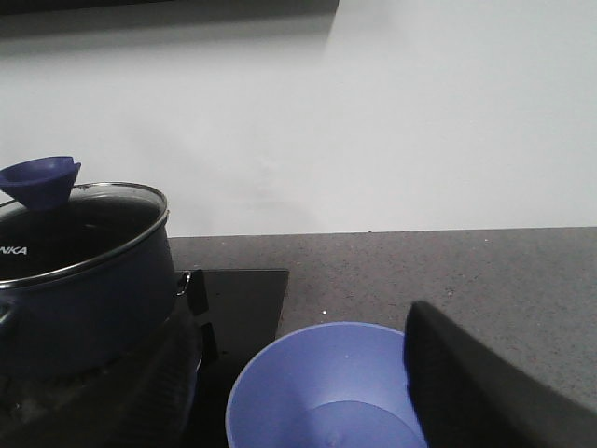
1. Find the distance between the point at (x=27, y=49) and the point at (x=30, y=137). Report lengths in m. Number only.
0.116
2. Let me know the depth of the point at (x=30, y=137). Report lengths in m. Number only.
0.626
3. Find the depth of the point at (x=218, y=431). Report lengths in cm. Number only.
35.7
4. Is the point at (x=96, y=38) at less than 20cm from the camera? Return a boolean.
false
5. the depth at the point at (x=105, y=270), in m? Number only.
0.310
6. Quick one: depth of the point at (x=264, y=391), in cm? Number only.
32.4
